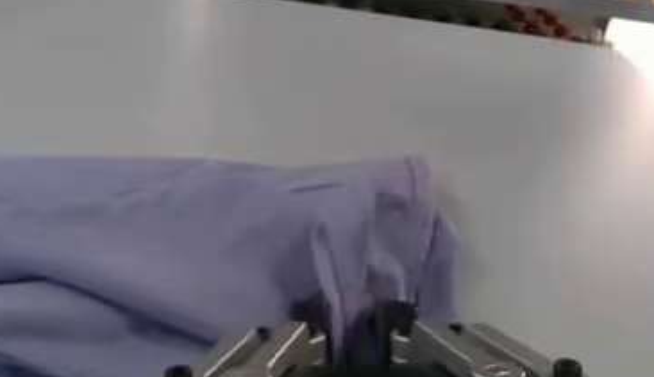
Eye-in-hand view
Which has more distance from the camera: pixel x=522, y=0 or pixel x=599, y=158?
Pixel x=522, y=0

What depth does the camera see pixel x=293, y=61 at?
17.8 in

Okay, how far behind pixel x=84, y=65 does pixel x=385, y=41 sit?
4.7 in

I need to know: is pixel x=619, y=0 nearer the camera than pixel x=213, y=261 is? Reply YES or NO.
NO

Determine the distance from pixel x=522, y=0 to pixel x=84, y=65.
35.9 in

